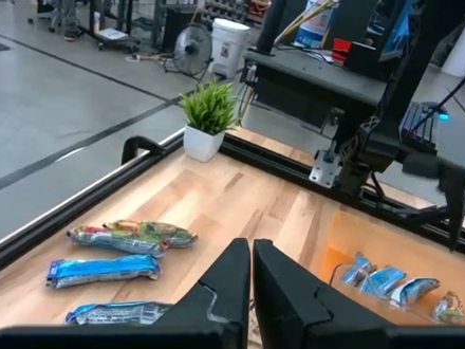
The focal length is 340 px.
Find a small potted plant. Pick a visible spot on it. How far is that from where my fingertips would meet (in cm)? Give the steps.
Where the fingertips would meet: pixel (251, 253), depth ≈ 11.0 cm
Small potted plant: pixel (210, 102), depth ≈ 65.9 cm
Forward = object depth - fingertip depth = 65.9 - 11.0 = 54.9 cm
Right of the fingertips ≈ -2.7 cm
Down from the fingertips ≈ -19.5 cm
Distance = sqrt(forward^2 + right^2 + down^2) = sqrt(54.9^2 + (-2.7)^2 + (-19.5)^2) = 58.3 cm
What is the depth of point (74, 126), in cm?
238.9
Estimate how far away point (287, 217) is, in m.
0.62
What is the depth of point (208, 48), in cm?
365.6
